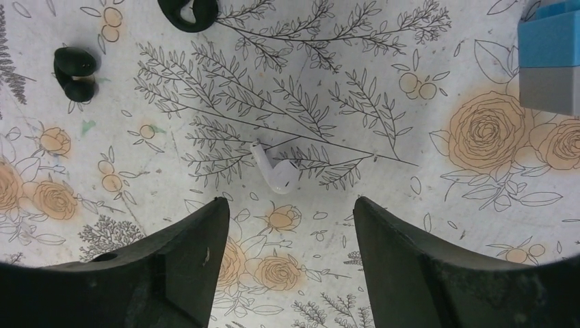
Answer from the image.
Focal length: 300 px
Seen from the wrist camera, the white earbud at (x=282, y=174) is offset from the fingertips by 4 mm to the left.
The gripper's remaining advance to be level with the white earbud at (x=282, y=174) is 13 mm.
